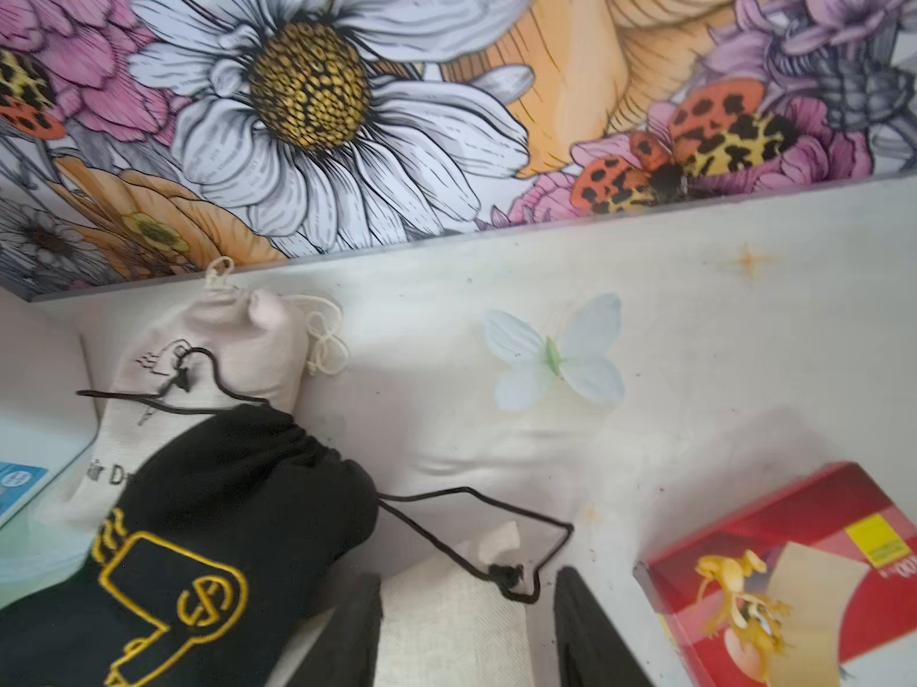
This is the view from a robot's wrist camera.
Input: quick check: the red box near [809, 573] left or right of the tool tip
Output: Right.
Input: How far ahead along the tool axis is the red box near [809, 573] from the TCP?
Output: About 1.9 inches.
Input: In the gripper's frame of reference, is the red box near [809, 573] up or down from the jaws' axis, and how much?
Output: Down by 2.3 inches.
